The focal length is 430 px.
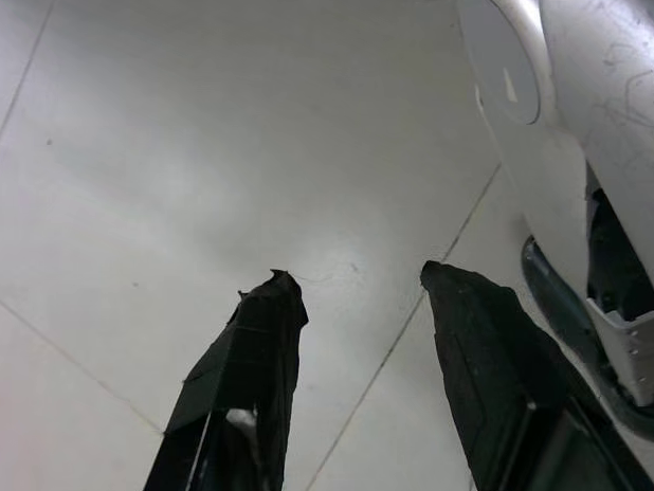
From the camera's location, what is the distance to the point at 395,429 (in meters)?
0.440

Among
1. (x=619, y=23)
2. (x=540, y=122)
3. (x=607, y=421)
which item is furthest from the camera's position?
(x=540, y=122)

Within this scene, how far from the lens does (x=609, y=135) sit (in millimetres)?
109

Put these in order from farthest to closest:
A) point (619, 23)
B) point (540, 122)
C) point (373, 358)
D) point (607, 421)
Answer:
point (373, 358) > point (540, 122) > point (619, 23) > point (607, 421)

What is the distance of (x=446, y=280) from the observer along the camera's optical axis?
0.296 ft

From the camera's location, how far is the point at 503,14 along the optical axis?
0.129 meters

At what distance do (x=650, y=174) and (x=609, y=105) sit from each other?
2.0cm

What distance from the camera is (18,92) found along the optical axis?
59.0cm

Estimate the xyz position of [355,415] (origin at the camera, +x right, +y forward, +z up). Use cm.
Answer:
(2.9, 45.3, -18.0)

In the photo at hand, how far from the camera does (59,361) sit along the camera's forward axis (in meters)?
0.535

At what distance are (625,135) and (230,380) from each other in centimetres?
10.7

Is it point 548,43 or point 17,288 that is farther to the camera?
point 17,288

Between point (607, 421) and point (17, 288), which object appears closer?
point (607, 421)

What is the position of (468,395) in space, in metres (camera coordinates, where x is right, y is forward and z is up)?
(0.025, 0.075, -0.026)

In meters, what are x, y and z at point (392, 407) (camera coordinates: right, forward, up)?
(0.067, 0.441, -0.168)

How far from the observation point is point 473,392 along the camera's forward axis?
0.241ft

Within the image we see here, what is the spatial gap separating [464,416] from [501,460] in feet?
0.042

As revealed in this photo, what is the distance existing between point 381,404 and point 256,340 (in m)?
0.405

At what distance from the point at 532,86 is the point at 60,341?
59.1 cm

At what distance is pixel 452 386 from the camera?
8.3 cm

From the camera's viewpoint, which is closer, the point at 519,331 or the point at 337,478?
the point at 519,331

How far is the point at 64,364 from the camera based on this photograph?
0.533m

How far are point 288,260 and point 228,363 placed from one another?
15.95 inches
